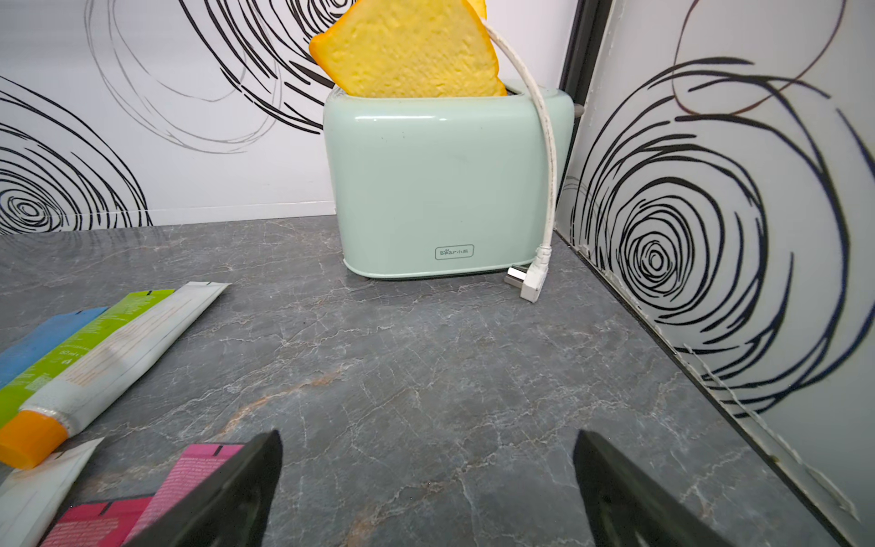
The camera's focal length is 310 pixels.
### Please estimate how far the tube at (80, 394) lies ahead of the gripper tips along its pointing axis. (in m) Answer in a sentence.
I'd say 0.082 m.

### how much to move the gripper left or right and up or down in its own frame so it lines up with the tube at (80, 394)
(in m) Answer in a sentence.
The gripper should go 0.232 m to the left and 0.069 m down.

